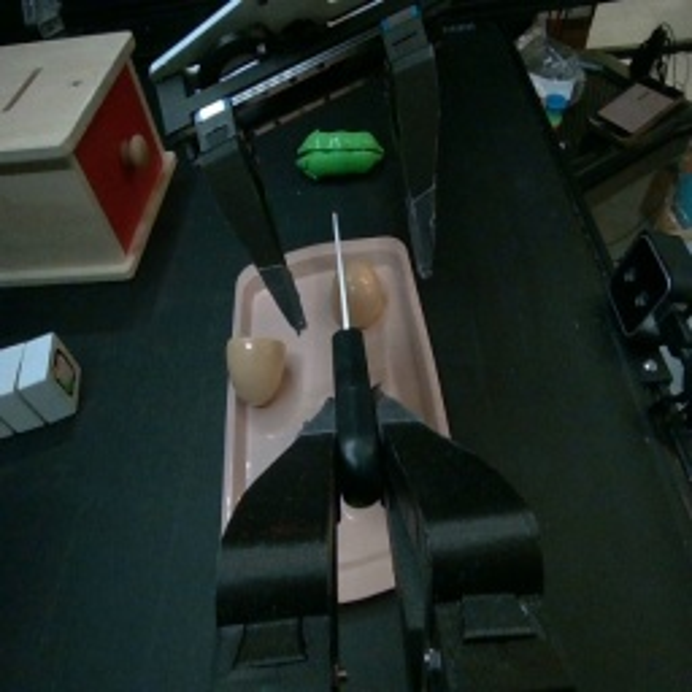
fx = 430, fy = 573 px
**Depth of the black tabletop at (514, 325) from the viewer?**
Close to 31.5 centimetres.

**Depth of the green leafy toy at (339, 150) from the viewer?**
Close to 40.8 centimetres.

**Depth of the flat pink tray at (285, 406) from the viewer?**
Close to 30.6 centimetres.

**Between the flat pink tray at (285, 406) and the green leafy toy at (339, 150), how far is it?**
Approximately 20.6 centimetres.

